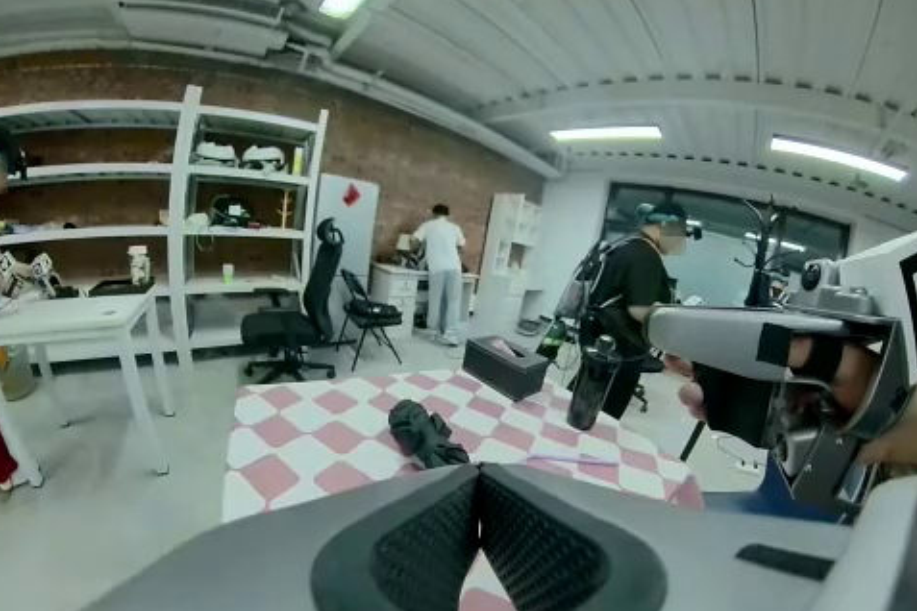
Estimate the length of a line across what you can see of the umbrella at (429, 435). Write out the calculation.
Physical size: about 8.6 cm
Opposite edges: (410, 455), (444, 421)
Size in pixels = sqrt((444 - 410)^2 + (455 - 421)^2) = 48 px
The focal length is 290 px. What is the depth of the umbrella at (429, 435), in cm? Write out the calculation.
Depth = focal length * physical size / size in pixels = 290 * 8.6 / 48 = 52.0 cm
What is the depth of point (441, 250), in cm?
312.5
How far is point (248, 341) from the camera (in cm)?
151.8
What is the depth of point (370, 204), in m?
2.457
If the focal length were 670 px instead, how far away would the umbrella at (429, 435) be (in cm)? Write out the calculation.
Depth = focal length * physical size / size in pixels = 670 * 8.6 / 48 = 120.0 cm
